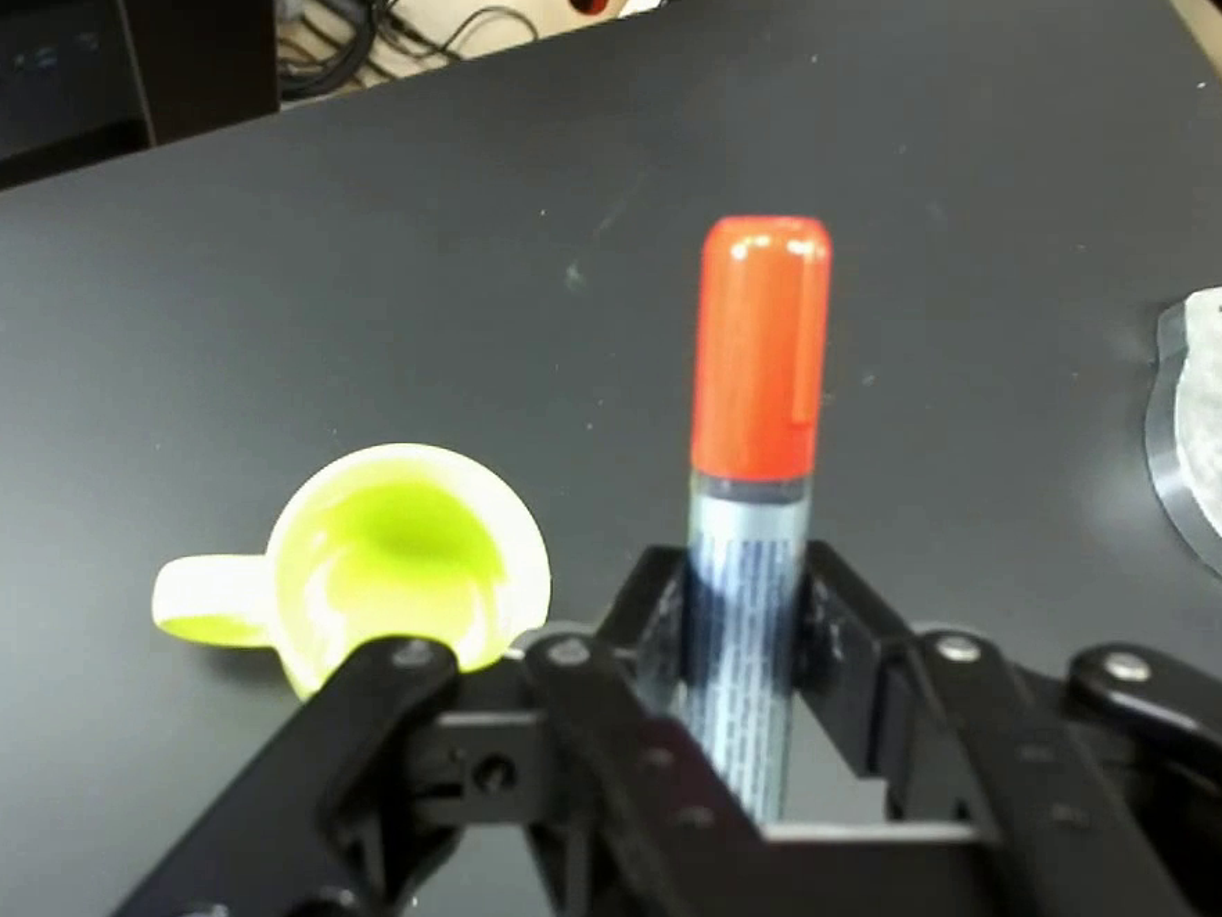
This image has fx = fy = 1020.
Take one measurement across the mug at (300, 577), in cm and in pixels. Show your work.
Actual size ≈ 12.2 cm
Endpoints: (151, 602), (541, 538)
Apparent size = √((541 - 151)² + (602 - 538)²) = 395 px
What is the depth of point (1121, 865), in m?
0.082
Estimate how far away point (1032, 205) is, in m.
0.535
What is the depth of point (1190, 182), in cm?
56.7
